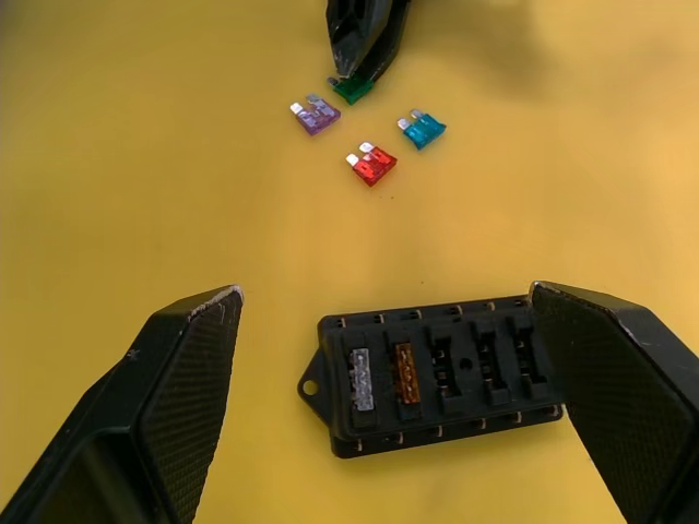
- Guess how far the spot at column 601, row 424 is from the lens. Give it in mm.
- The spot at column 601, row 424 sits about 77 millimetres away.
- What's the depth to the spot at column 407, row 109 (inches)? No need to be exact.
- Around 8 inches.
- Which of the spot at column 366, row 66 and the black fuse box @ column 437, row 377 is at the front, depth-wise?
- That's the black fuse box @ column 437, row 377.
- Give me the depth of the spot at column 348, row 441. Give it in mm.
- Roughly 145 millimetres.
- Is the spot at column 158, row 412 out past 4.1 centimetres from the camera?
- Yes.
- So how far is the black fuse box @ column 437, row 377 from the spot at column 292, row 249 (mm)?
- The distance is about 78 millimetres.
